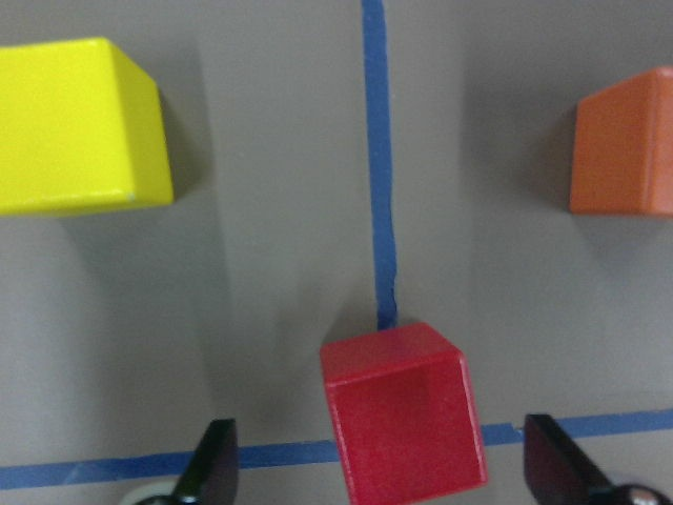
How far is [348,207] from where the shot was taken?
0.206 metres

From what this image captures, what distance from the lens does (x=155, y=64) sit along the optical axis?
19.4 cm

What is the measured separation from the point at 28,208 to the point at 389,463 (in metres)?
0.142

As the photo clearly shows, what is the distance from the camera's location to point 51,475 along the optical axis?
205 mm

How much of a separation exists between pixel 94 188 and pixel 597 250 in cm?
20.2

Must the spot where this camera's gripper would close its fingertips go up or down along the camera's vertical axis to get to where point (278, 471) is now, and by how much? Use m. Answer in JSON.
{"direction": "down", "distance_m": 0.038}

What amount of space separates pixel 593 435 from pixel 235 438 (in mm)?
170

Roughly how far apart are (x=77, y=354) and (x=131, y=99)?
0.109 metres

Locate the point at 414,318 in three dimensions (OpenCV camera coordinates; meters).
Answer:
(0.033, 0.028, 0.212)

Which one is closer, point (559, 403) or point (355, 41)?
point (355, 41)

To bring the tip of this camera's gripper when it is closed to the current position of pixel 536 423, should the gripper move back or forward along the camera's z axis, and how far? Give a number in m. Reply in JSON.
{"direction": "back", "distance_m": 0.023}

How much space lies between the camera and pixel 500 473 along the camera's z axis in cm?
22.2

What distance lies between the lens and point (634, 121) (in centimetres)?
17.2

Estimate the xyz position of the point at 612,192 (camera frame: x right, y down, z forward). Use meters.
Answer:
(0.103, -0.024, 0.184)

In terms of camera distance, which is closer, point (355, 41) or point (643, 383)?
point (355, 41)

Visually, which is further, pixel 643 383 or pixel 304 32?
pixel 643 383

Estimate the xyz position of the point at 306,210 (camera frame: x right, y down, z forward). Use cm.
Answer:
(-1.4, -1.8, 20.4)

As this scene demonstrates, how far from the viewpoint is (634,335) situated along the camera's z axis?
0.221 m

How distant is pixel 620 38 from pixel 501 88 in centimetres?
5.7

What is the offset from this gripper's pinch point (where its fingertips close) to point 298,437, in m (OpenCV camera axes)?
(-0.030, 0.022, 0.052)

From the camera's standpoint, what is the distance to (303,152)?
0.663 feet

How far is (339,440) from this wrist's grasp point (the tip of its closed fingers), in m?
0.014

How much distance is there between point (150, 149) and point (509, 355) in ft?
0.558

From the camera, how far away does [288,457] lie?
213 millimetres

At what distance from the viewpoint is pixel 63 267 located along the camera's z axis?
0.199 m
